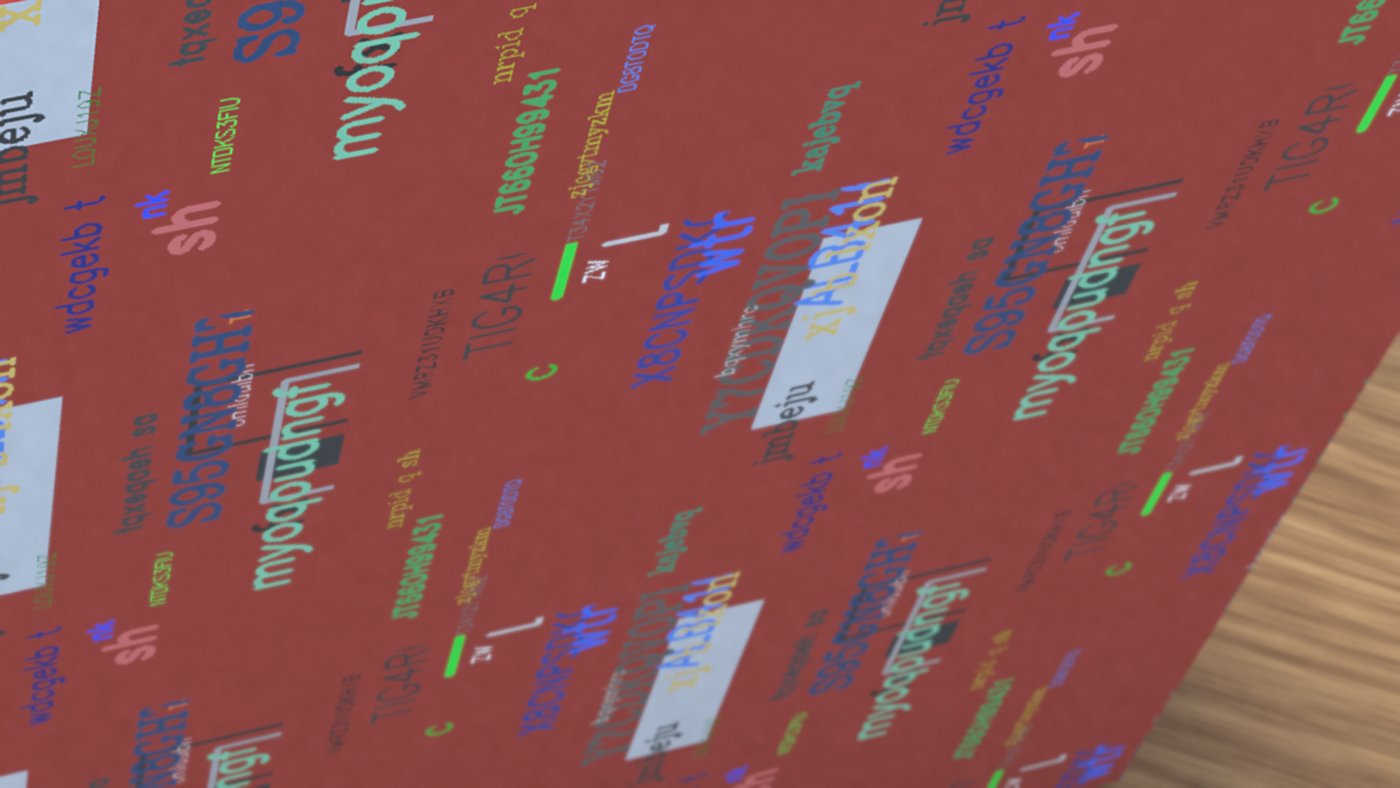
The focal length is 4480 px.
(1) I want the one farther from the camera, the surface at (1178,446) or the surface at (1308,605).
[A] the surface at (1178,446)
[B] the surface at (1308,605)
Solution: [B] the surface at (1308,605)
(2) I want the one farther from the camera, the surface at (134,112) or the surface at (948,591).
[A] the surface at (134,112)
[B] the surface at (948,591)
Solution: [B] the surface at (948,591)
(3) Estimate the distance that separates the surface at (1004,706) and the surface at (1308,605).
[A] 8.7 cm
[B] 18.7 cm
[C] 27.5 cm
[D] 12.8 cm
Solution: [A] 8.7 cm
(4) The surface at (1163,585) — depth?
[A] 61.8 cm
[B] 99.5 cm
[C] 38.3 cm
Solution: [A] 61.8 cm
(5) So how far away from us is the surface at (713,765) in this picture?
[A] 30.6 cm
[B] 62.3 cm
Solution: [B] 62.3 cm
(6) Estimate the real-world distance between the surface at (713,765) and the surface at (1163,585).
[A] 6.7 cm
[B] 13.4 cm
Solution: [A] 6.7 cm
(7) Estimate the true distance between the surface at (134,112) and the surface at (1178,446).
[A] 5.8 cm
[B] 19.7 cm
[C] 10.7 cm
[D] 36.3 cm
Solution: [B] 19.7 cm
